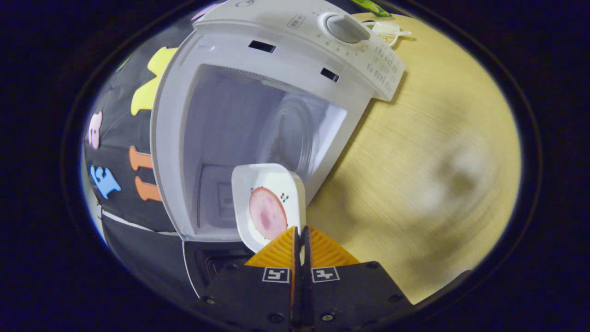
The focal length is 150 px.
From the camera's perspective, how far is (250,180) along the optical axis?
0.673ft

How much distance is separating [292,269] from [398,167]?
166mm

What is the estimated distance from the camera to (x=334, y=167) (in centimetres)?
23.7

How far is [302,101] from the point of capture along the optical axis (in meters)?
0.266

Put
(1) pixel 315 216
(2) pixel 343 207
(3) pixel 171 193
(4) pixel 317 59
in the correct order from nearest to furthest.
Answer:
1. (4) pixel 317 59
2. (3) pixel 171 193
3. (2) pixel 343 207
4. (1) pixel 315 216

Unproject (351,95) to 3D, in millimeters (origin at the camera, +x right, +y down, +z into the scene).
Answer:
(64, -97, 143)

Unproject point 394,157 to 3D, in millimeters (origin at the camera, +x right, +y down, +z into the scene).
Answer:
(123, -17, 154)

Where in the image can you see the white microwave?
[276,55]

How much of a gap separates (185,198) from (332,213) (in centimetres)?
22.5

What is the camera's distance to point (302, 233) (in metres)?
0.129

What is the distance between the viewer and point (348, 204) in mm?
208

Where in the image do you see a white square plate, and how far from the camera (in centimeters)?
[269,184], 17.7 centimeters

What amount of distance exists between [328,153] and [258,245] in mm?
191

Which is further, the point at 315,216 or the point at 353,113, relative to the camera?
the point at 315,216

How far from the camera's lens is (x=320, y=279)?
0.177ft

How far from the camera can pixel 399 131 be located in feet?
0.481

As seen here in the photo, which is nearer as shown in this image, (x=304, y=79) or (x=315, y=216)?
(x=304, y=79)

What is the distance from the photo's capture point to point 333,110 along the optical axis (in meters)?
0.180

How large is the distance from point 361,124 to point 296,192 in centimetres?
15.2
